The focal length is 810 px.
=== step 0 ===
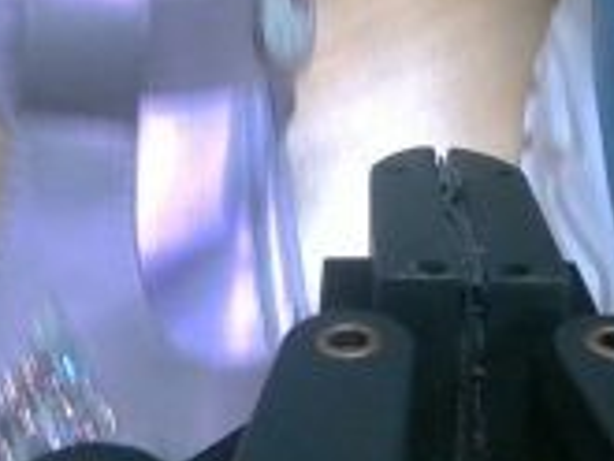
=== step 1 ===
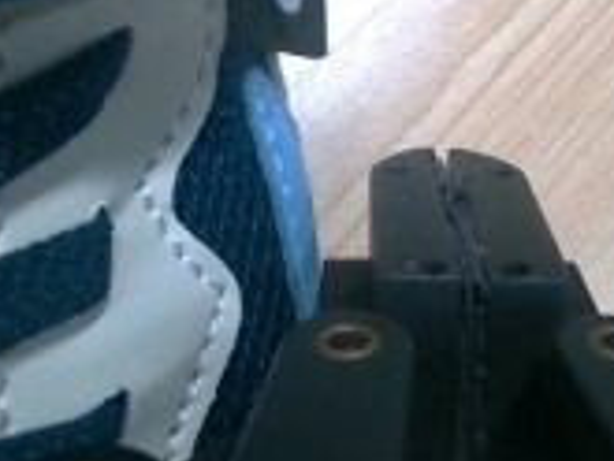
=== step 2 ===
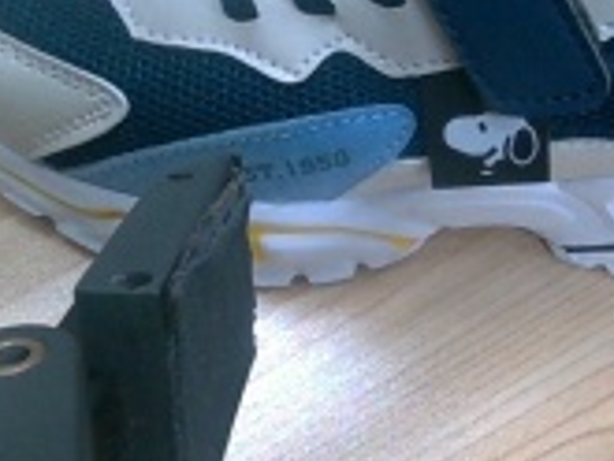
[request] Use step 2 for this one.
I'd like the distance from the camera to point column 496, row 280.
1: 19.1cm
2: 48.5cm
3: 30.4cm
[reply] 1
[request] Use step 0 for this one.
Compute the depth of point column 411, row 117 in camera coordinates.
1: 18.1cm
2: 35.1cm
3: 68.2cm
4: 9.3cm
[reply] 1
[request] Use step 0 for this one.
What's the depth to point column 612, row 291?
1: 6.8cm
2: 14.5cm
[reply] 2
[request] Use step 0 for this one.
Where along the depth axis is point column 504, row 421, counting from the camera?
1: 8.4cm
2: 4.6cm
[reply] 1
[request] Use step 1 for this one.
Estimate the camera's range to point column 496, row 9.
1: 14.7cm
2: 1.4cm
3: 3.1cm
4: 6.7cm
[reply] 1
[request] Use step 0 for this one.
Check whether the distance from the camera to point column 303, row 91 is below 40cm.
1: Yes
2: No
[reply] 1
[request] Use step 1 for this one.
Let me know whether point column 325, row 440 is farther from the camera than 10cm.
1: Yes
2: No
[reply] 2
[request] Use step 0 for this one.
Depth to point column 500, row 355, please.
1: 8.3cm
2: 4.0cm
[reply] 1
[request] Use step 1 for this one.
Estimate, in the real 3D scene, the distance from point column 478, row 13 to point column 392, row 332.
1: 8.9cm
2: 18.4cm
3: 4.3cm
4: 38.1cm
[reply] 1
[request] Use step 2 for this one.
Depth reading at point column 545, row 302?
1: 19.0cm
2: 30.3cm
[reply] 1
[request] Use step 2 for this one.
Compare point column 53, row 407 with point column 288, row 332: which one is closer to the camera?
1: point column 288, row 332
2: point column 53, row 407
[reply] 2
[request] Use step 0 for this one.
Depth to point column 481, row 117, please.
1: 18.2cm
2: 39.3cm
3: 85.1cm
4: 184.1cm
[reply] 1
